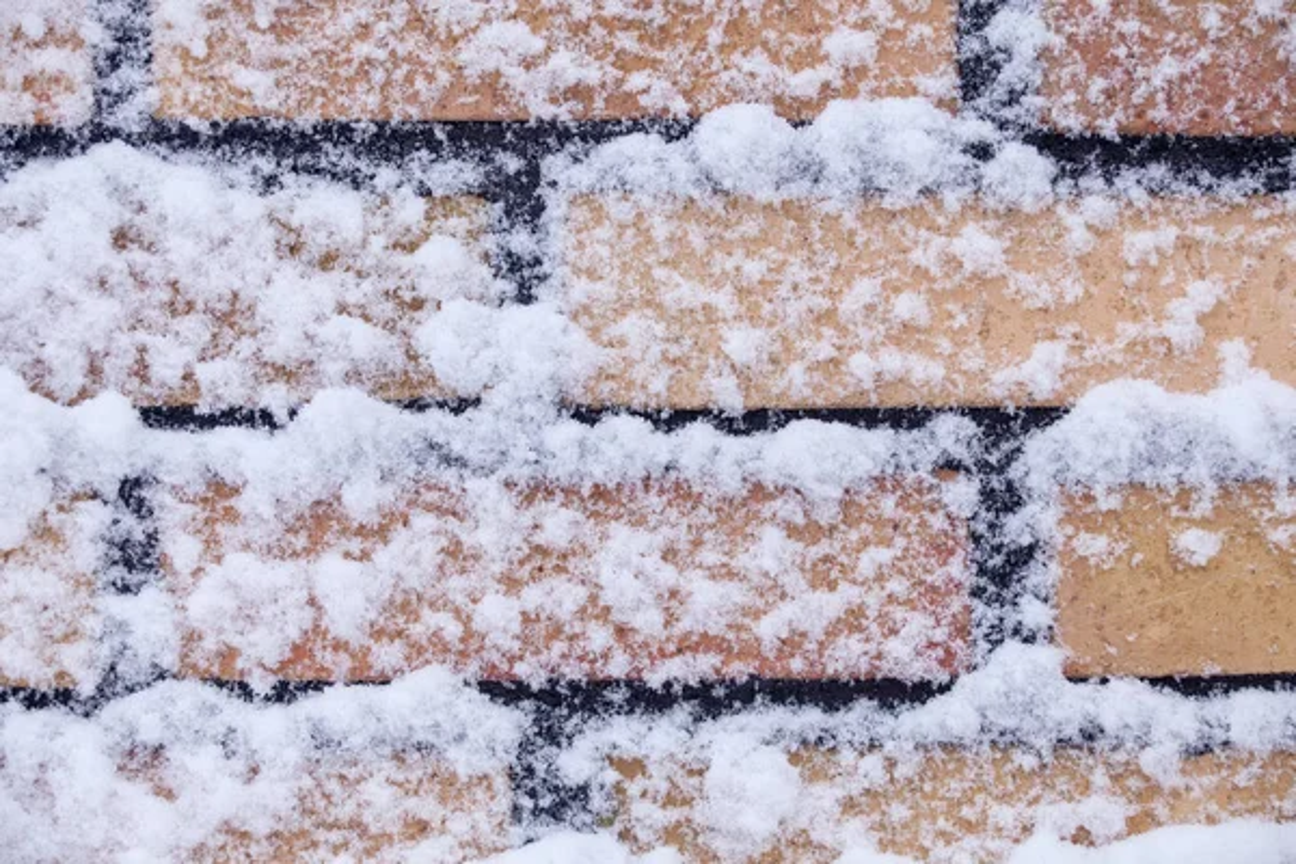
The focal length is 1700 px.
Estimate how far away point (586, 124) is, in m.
0.447
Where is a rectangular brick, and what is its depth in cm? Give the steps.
Pixel: (577, 586)
Edges: (176, 586), (966, 579)
Span in the image = sqrt((966 - 176)^2 + (586 - 579)^2) = 790 px
Physical span ≈ 21.0 cm
Distance = focal length * physical span / span in the image = 1700 * 21.0 / 790 = 45.2 cm
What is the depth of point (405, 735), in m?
0.451
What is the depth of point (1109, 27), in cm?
44.5
